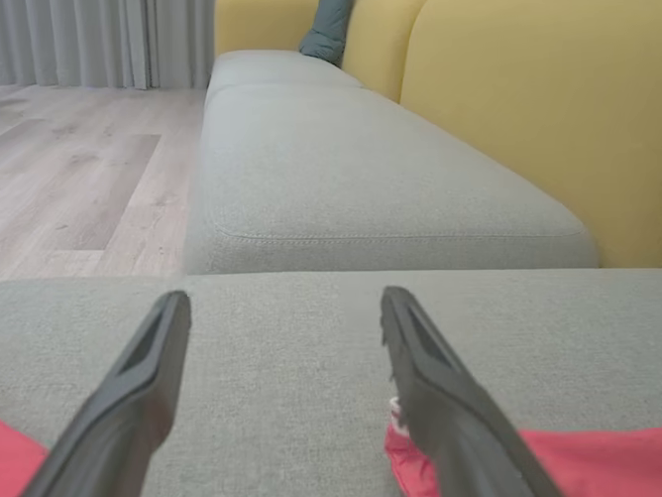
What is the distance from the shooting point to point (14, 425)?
0.247m

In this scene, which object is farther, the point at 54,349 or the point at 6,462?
the point at 54,349

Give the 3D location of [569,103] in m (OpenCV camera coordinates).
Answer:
(0.385, -0.235, 0.827)

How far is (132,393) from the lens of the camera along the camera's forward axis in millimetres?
73

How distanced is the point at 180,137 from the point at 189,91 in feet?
4.376

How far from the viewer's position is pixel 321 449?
0.821ft

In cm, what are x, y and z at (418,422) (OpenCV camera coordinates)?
(1.5, 3.1, 8.7)

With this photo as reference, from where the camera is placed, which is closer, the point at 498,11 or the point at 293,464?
the point at 293,464

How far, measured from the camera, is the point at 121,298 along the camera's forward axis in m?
0.383

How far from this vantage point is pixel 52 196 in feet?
4.919

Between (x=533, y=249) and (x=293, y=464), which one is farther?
(x=533, y=249)

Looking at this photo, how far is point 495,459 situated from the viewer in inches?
2.72

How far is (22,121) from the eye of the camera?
235.1cm

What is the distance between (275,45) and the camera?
2.638 meters

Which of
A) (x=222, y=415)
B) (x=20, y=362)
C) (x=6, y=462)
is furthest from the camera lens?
(x=20, y=362)

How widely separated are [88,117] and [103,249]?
1.626m

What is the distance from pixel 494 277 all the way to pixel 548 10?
2.198 ft

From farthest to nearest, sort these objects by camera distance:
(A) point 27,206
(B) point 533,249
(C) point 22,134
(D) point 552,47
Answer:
(C) point 22,134, (A) point 27,206, (D) point 552,47, (B) point 533,249

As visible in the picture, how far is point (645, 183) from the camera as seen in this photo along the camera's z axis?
0.681 metres

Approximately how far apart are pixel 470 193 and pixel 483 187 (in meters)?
0.035

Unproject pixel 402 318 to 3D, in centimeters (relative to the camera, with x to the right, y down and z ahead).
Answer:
(1.4, 1.4, 9.8)

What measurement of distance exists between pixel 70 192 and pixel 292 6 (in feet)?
5.319

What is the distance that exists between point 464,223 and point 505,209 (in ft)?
0.251
